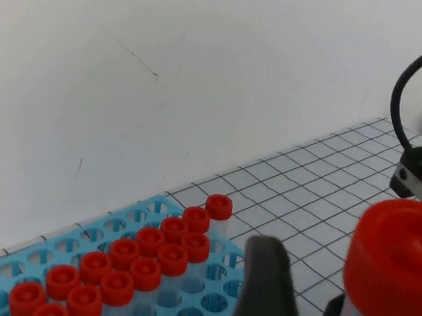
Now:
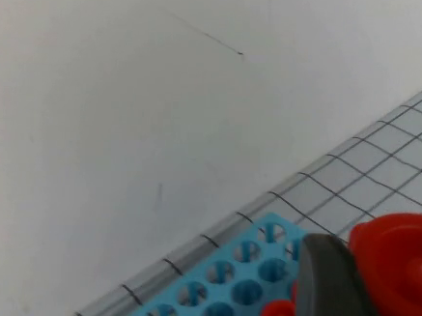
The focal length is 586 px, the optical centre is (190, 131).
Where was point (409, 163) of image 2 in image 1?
[272, 188]
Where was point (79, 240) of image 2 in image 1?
[15, 183]
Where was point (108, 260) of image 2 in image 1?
[32, 207]
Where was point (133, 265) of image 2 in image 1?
[50, 217]
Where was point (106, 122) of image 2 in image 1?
[54, 96]
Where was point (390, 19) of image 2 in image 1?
[271, 79]
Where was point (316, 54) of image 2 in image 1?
[213, 89]
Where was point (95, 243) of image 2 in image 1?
[26, 189]
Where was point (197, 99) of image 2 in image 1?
[121, 97]
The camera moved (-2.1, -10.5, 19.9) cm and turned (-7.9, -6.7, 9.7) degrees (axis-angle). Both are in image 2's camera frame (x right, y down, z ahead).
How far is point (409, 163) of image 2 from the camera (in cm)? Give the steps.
In image 1: (272, 188)
Lens distortion: small
Without the rotation = (272, 188) rotated by (7.9, 6.7, -9.7) degrees = (345, 87)
Disparity in y = 87 - 163 = -76 px
Pixels from centre = 87 - 131 = -44 px
Depth = (focal length * move down - pixels from centre * move ahead) / disparity = (586 * (-10.5) - (-44) * 19.9) / (-76) = (-6153 - (-875.6)) / (-76) = -5277.4 / (-76) = 69.4 cm
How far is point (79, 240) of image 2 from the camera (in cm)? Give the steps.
In image 1: (15, 183)
Lens distortion: small
Without the rotation = (15, 183) rotated by (7.9, 6.7, -9.7) degrees = (92, 124)
Disparity in y = 124 - 240 = -116 px
Pixels from centre = 124 - 131 = -7 px
Depth = (focal length * move down - pixels from centre * move ahead) / disparity = (586 * (-10.5) - (-7) * 19.9) / (-116) = (-6153 - (-139.3)) / (-116) = -6013.7 / (-116) = 51.8 cm
